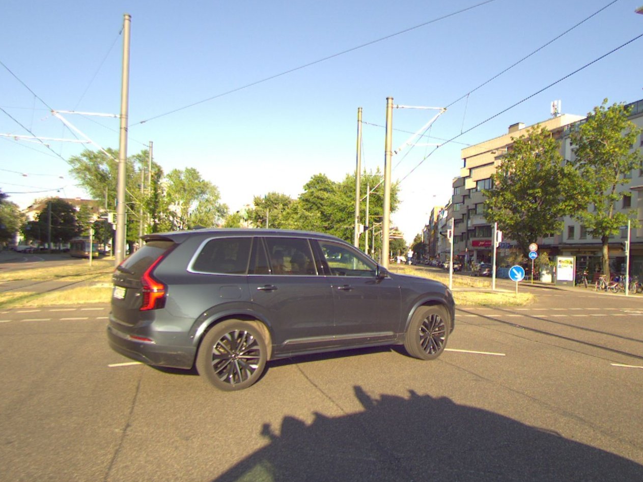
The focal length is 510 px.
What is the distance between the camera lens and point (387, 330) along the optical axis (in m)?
6.59

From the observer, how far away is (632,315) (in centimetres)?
1356

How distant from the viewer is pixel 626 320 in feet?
40.5

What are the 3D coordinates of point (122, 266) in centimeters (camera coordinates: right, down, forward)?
(-209, 26, 545)

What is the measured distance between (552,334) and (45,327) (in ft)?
32.2

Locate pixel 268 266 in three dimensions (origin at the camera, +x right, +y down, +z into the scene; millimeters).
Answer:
(-619, 293, 5951)

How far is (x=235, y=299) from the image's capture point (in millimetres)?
5439

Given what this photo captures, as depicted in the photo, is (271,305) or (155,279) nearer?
(155,279)

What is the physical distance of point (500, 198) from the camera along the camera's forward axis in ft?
159

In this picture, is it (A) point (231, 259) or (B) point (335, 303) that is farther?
(B) point (335, 303)

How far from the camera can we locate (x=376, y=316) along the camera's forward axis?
6.50 meters

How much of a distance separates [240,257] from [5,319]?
7712mm

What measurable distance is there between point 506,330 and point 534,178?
136 ft

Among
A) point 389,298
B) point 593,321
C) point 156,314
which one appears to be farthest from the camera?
point 593,321

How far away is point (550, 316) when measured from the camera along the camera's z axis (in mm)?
13128

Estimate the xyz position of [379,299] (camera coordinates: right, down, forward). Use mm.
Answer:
(761, 737, 6571)

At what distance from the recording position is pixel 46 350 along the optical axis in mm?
7557

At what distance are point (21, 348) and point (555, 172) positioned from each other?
47.8 m

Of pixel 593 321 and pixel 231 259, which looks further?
pixel 593 321

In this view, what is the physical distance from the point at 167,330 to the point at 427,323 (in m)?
3.68

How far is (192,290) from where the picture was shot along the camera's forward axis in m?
5.28

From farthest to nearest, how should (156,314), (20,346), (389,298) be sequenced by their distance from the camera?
1. (20,346)
2. (389,298)
3. (156,314)

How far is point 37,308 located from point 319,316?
971 centimetres
